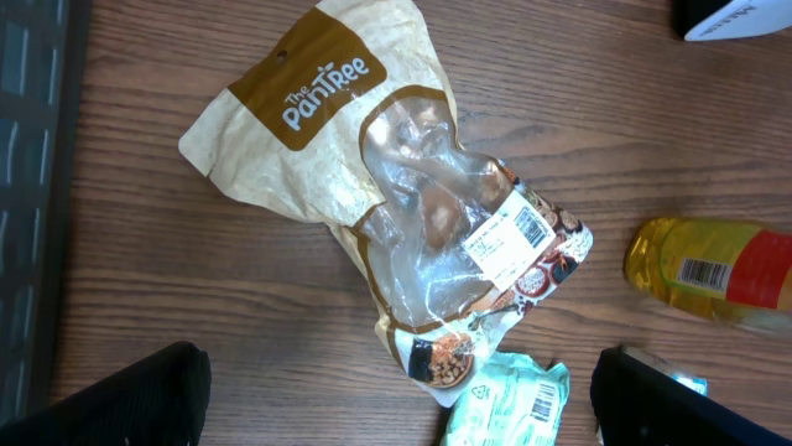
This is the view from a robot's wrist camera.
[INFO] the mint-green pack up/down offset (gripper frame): 145 mm down
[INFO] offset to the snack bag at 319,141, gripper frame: 38 mm left / 21 mm up / 126 mm forward
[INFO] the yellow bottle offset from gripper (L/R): 180 mm right
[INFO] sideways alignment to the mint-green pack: 75 mm right
